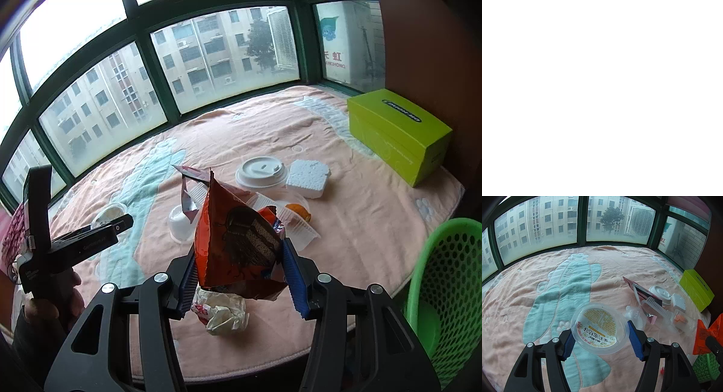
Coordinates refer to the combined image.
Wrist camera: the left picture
**For this image, determine the depth of the foam block at (307,178). Reply in plain English.**
26.5 centimeters from the camera.

**For this image, determine the depth of the orange cake wrapper at (235,229). Reply in plain English.**
9.9 centimeters from the camera.

**For this image, determine the depth of the crumpled white paper at (222,311). Reply in plain English.**
14.5 centimeters from the camera.

**For this image, determine the depth of the white lid at (260,173). Reply in plain English.**
29.7 centimeters from the camera.

**For this image, determine the depth of the spot at pixel (167,93). Reply in plain English.**
57.1 centimeters from the camera.

